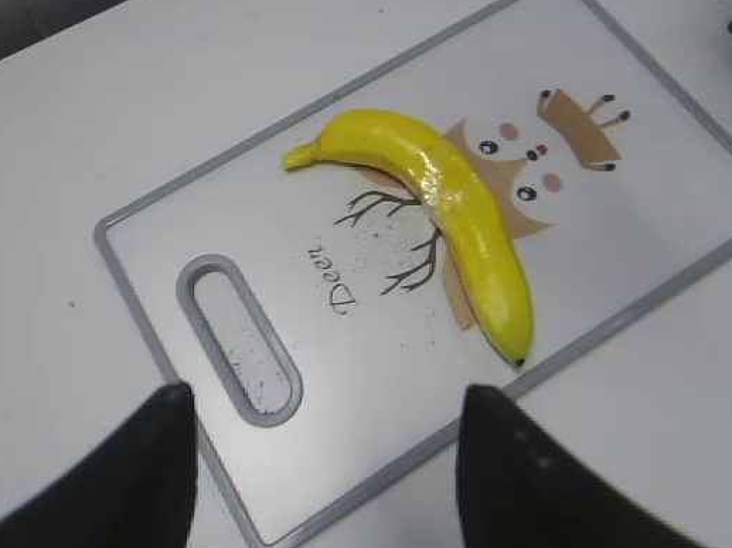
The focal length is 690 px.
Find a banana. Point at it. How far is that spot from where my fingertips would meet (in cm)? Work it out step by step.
Where the fingertips would meet: at (327, 439), depth ~ 12.0 cm
Banana: at (452, 210), depth ~ 39.4 cm
Ahead = object depth - fingertip depth = 39.4 - 12.0 = 27.4 cm
Right of the fingertips ~ 7.6 cm
Down from the fingertips ~ -5.6 cm
Distance = sqrt(ahead**2 + right**2 + down**2) = sqrt(27.4**2 + 7.6**2 + (-5.6)**2) = 29.0 cm
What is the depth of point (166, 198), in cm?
44.4
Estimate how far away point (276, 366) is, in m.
0.404
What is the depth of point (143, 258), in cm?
43.1
